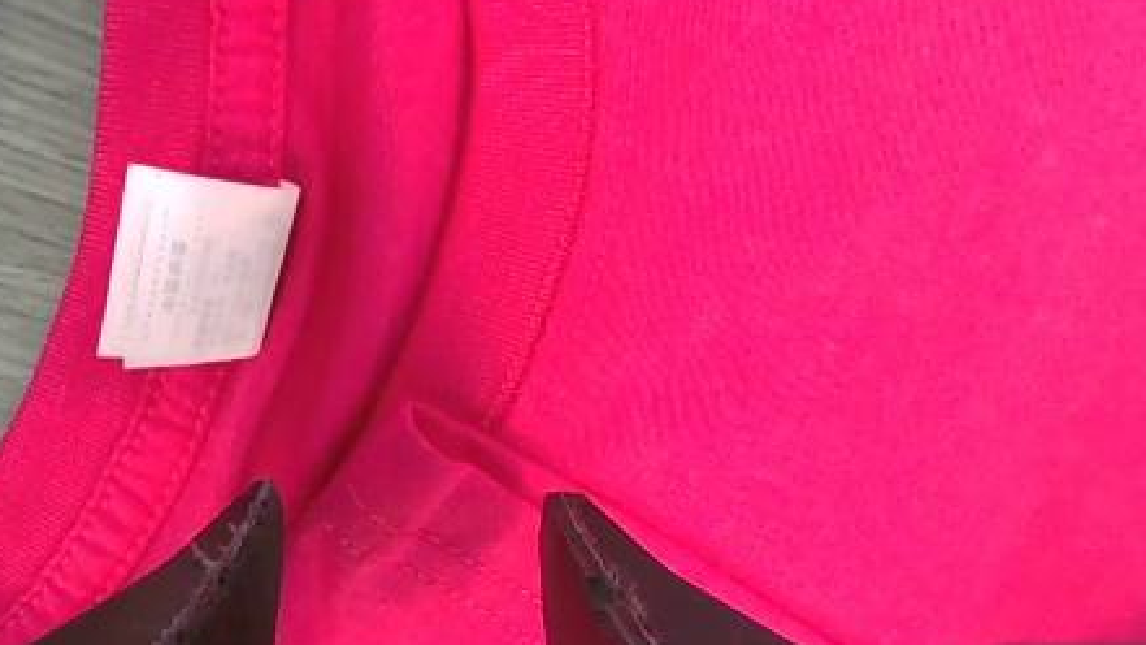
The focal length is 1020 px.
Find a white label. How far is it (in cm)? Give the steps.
Position in the image: (201, 263)
Endpoints: (182, 366), (212, 181)
Apparent size = sqrt((212 - 182)^2 + (366 - 181)^2) = 187 px
True size: about 2.5 cm
Distance = focal length * true size / apparent size = 1020 * 2.5 / 187 = 13.6 cm
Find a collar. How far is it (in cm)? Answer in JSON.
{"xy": [505, 68], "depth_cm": 15.2}
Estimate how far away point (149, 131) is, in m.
0.145
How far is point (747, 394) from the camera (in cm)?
17.3
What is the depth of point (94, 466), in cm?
15.2
